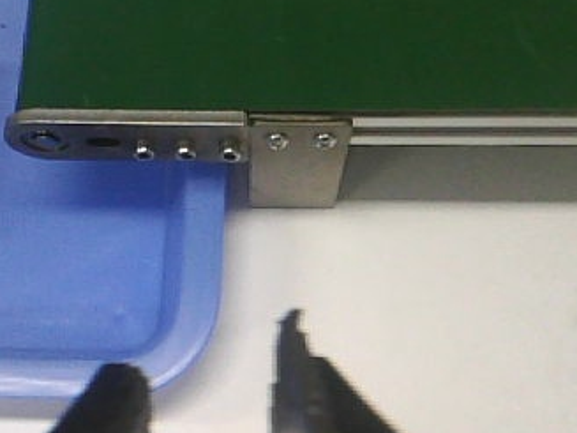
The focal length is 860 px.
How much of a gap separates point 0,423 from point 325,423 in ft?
0.791

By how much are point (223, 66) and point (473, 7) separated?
0.284 feet

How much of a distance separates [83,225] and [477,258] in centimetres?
15.3

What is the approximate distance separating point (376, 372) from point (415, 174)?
0.082 metres

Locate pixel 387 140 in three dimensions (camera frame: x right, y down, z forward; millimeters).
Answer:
(33, -25, 295)

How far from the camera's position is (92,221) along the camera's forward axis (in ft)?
1.099

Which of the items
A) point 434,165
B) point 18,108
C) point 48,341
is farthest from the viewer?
point 434,165

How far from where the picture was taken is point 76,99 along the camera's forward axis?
10.99 inches

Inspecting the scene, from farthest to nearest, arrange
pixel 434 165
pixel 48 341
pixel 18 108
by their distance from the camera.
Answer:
1. pixel 434 165
2. pixel 48 341
3. pixel 18 108

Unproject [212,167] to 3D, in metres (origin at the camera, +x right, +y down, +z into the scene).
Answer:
(-0.028, -0.018, 0.320)

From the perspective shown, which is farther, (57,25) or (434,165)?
(434,165)

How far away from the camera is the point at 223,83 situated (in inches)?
11.20

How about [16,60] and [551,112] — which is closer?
[551,112]

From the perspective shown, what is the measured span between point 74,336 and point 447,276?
0.143 meters

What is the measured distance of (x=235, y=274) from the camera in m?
0.332

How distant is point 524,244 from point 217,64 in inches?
5.51

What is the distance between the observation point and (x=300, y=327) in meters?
0.325

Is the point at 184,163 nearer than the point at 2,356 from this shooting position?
No

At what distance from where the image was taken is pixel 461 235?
34.2 centimetres

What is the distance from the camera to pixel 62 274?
1.072 feet

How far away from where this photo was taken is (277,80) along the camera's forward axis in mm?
286

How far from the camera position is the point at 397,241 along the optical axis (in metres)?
0.340

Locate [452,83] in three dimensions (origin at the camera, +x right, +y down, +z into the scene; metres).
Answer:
(0.053, -0.043, 0.287)
